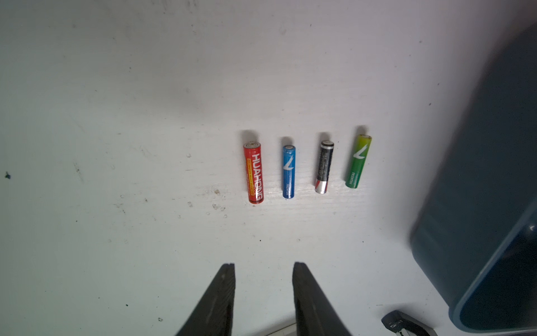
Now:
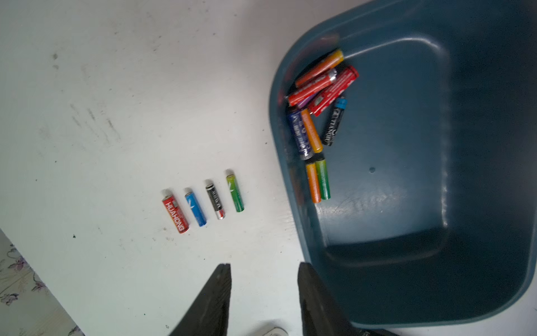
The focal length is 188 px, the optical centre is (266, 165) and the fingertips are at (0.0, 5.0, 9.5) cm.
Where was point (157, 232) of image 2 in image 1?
[201, 194]
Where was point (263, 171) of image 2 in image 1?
[404, 141]
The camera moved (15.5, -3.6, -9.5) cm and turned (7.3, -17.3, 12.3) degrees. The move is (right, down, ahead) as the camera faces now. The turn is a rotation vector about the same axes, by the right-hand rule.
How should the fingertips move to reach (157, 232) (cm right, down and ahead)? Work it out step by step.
Same point in image 1: (201, 194)
Lens distortion: small
With the camera's turn undone = (201, 194) rotated by (-7.3, 17.3, -12.3) degrees = (269, 224)
Parallax in x = 269 - 157 = 112 px
Pixels from centre = 269 - 266 = 3 px
Depth = (focal length * move right - pixels from centre * move ahead) / parallax = (188 * 15.5 - 3 * (-9.5)) / 112 = (2914 - (-28.5)) / 112 = 2942.5 / 112 = 26.3 cm
Right of the camera ~ -15.3 cm
Down from the camera ~ 8.6 cm
Offset = (right, down, depth) - fingertips = (-15.3, 8.6, 26.3) - (0.0, 5.0, 9.5) = (-15.3, 3.6, 16.8) cm
Between the fingers? no
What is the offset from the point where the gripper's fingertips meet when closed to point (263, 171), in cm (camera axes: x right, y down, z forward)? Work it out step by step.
Same point in image 1: (404, 141)
Lens distortion: small
With the camera's turn undone = (404, 141) rotated by (-7.3, 17.3, -12.3) degrees = (505, 116)
Parallax in x = 505 - 263 = 242 px
Pixels from centre = 505 - 266 = 239 px
Depth = (focal length * move right - pixels from centre * move ahead) / parallax = (188 * 15.5 - 239 * (-9.5)) / 242 = (2914 - (-2270.5)) / 242 = 5184.5 / 242 = 21.4 cm
Right of the camera = (x - centre x) * depth / focal length = (263 - 266) * 21.4 / 188 = -0.3 cm
Down from the camera = (y - centre y) * depth / focal length = (171 - 165) * 21.4 / 188 = 0.7 cm
Offset = (right, down, depth) - fingertips = (-0.3, 0.7, 21.4) - (0.0, 5.0, 9.5) = (-0.3, -4.3, 11.9) cm
Between the fingers? no
